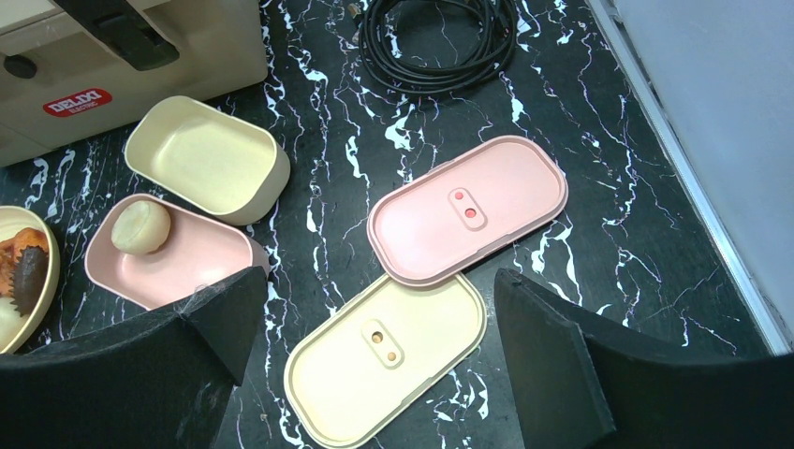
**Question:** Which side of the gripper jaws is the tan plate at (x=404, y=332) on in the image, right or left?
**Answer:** right

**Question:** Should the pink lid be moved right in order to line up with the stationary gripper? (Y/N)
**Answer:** N

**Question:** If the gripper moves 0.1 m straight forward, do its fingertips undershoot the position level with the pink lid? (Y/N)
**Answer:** Y

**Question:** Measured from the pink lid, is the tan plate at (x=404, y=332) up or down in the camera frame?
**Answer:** down

